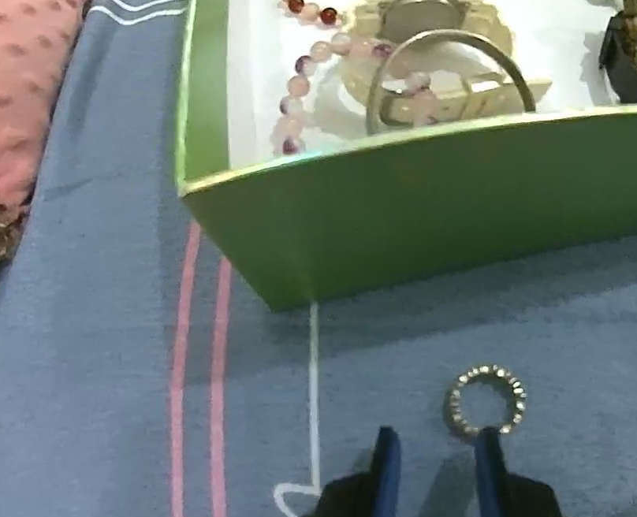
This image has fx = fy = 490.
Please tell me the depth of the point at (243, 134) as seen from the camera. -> Approximately 174 mm.
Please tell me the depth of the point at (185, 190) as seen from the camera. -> Approximately 87 mm.
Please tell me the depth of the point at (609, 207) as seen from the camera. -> Approximately 121 mm.
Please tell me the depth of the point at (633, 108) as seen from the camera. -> Approximately 80 mm.
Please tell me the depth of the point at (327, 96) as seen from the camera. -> Approximately 184 mm.
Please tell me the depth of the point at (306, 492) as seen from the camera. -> Approximately 129 mm.
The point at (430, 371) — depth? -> Approximately 137 mm.
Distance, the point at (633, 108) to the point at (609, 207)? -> Approximately 49 mm.
